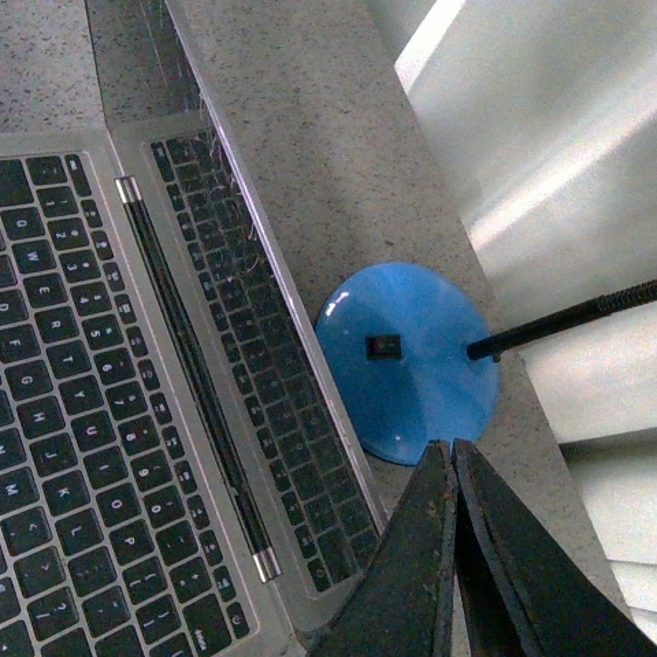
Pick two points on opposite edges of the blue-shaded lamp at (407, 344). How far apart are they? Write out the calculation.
True span ≈ 12.5 cm
Edge pixels: (375, 266), (446, 440)
Apparent span = sqrt((446 - 375)^2 + (440 - 266)^2) = 188 px
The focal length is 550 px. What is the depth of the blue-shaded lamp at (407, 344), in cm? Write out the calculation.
Distance = focal length * true span / apparent span = 550 * 12.5 / 188 = 36.6 cm
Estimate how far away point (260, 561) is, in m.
0.284
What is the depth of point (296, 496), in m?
0.301
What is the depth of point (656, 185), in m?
0.316
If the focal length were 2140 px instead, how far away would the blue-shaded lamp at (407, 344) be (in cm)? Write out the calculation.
Distance = focal length * true span / apparent span = 2140 * 12.5 / 188 = 142.3 cm
